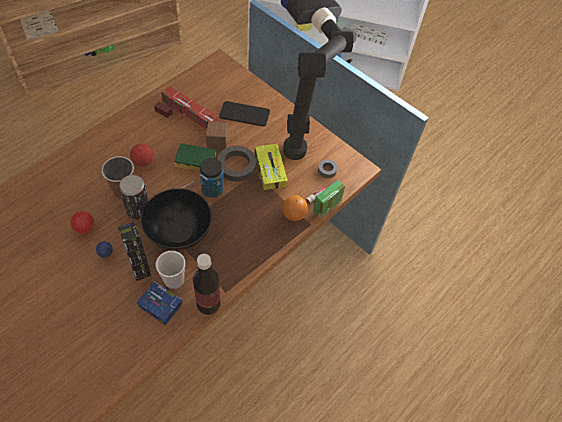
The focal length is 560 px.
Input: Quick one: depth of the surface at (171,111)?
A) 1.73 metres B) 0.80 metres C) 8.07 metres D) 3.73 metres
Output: A
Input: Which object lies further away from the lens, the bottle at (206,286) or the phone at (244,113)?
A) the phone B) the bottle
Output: A
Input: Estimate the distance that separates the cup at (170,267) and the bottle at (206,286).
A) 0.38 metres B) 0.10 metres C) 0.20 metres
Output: C
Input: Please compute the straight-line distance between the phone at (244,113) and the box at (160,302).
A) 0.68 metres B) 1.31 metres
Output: A
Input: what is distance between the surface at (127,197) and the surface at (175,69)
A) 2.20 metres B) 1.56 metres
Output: B
